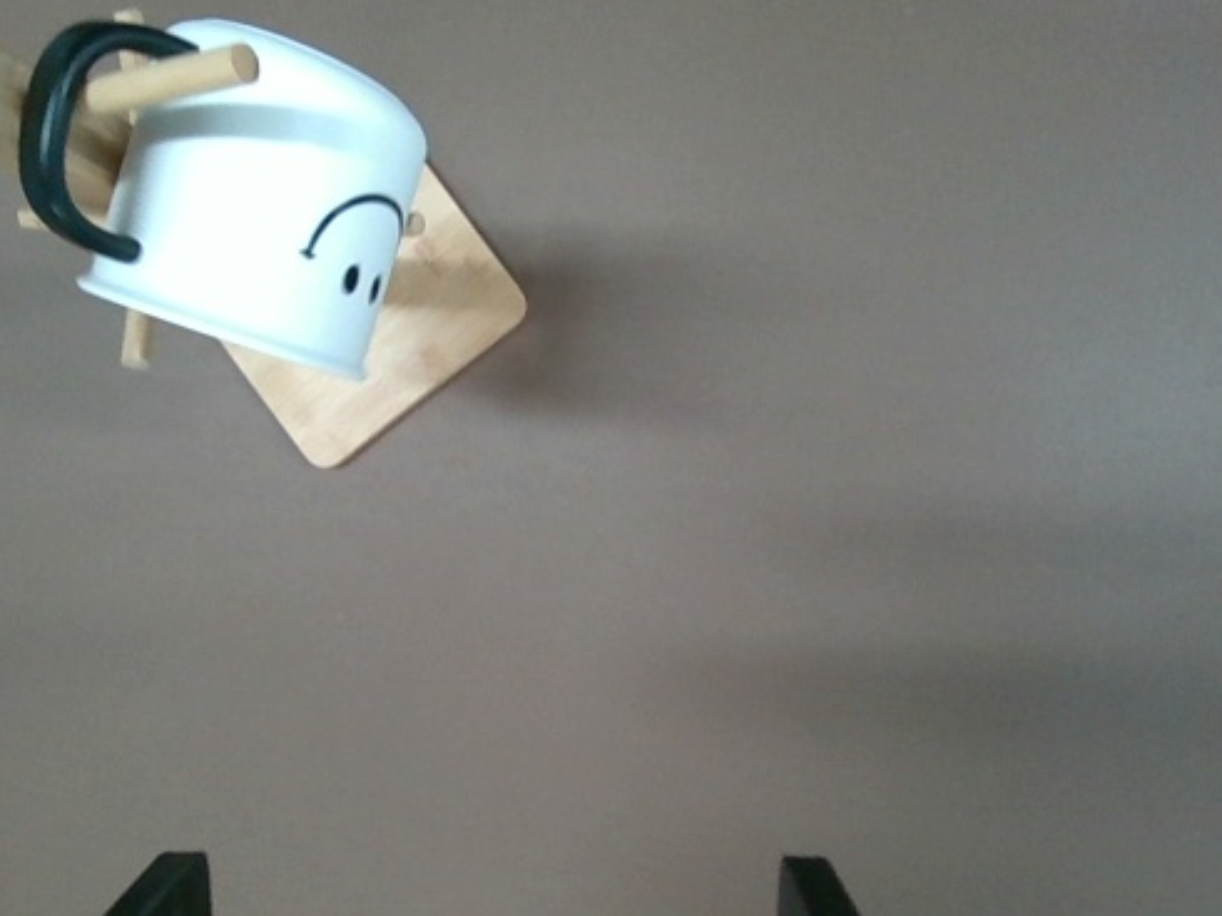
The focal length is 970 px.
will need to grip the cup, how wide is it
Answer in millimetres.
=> 107
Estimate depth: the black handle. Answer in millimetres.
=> 248
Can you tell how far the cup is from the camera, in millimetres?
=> 275
